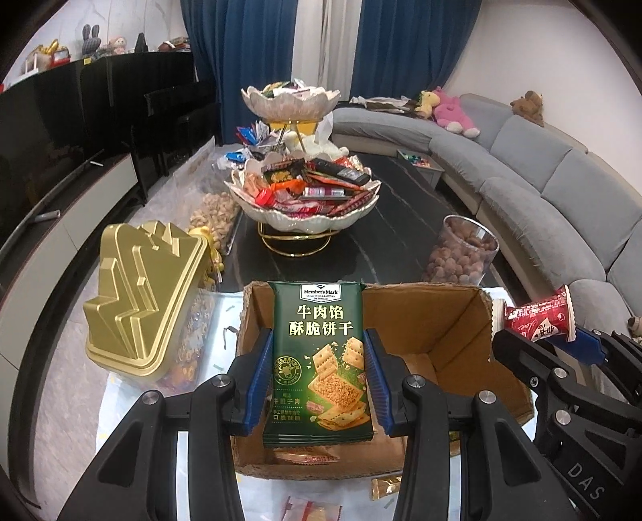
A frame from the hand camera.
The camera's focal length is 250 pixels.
**Measure the spot at pixel <450, 140> to the spot at pixel <323, 257>, straight line.
A. 184in
B. 36in
C. 62in
D. 107in**
C. 62in

**If I'm looking through this camera, how far away is the spot at pixel <427, 89>?
A. 73in
B. 159in**
A. 73in

**Depth check: is the spot at pixel <243, 402> in front of the spot at pixel <323, 257> from the camera's point of view?
A. No
B. Yes**
B. Yes

**Report the depth value at the spot at pixel <153, 235>.
A. 9in
B. 4in
C. 41in
D. 19in**
A. 9in

**Relative to the camera, is the spot at pixel <450, 140> nearer than the spot at pixel <188, 338>?
A. No
B. Yes**
A. No

**Report the depth value at the spot at pixel <295, 65>.
A. 66in
B. 39in**
A. 66in

